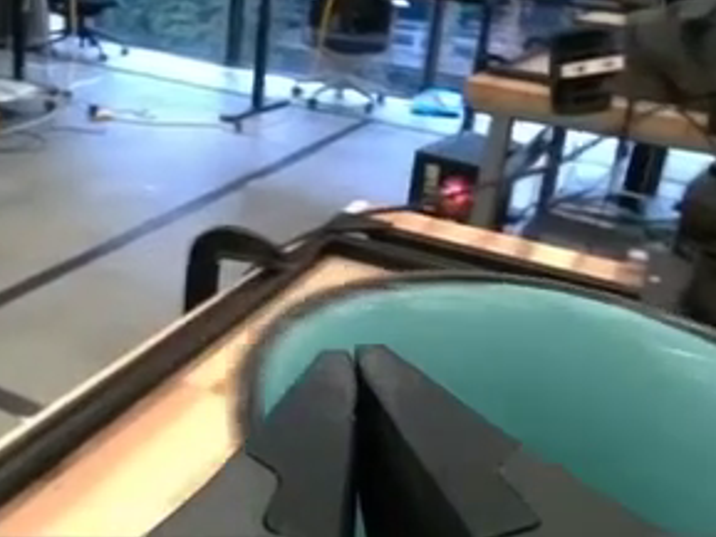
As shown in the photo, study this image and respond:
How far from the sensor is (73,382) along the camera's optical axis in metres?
2.06

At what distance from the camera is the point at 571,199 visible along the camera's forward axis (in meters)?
3.35

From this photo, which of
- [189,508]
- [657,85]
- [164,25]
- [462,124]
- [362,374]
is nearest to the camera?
[189,508]

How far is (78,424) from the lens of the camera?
0.49 metres

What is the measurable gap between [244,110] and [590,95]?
4.61m

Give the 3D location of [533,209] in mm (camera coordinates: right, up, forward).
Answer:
(663, 230, 3164)

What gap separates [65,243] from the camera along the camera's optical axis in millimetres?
2860

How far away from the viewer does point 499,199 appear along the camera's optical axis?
2.35 meters

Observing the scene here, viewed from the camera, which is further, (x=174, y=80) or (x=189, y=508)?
(x=174, y=80)

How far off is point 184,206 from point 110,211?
316 millimetres

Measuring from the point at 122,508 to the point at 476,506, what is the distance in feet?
1.38

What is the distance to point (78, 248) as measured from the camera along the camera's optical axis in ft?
9.36

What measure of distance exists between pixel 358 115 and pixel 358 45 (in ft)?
1.55

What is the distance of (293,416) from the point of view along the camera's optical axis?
82mm

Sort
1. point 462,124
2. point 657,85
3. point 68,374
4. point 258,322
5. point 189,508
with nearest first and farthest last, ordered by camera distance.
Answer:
point 189,508 < point 657,85 < point 258,322 < point 68,374 < point 462,124

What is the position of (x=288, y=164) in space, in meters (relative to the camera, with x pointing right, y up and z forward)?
(-0.370, 0.541, 4.147)

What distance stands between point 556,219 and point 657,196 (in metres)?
0.59

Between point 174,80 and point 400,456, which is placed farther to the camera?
point 174,80

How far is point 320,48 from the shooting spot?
16.616 feet

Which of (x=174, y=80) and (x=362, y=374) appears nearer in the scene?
(x=362, y=374)

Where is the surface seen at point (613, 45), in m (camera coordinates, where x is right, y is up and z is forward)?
(0.174, 0.155, 0.571)

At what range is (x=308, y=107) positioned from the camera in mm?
5286

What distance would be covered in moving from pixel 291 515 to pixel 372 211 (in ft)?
2.94
